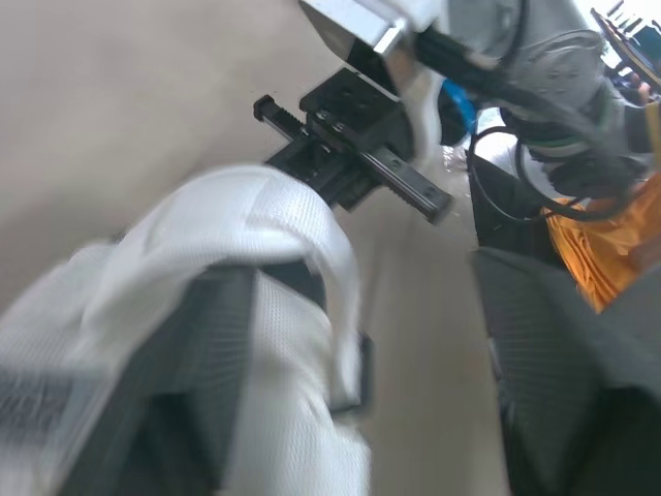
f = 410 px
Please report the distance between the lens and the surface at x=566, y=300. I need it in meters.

approx. 0.073 m

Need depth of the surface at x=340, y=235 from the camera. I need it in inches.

approx. 4.7 in

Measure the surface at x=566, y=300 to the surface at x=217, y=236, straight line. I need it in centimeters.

approx. 7.5 cm

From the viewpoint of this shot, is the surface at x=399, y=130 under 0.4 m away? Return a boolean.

true

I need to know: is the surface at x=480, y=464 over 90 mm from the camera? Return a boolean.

true

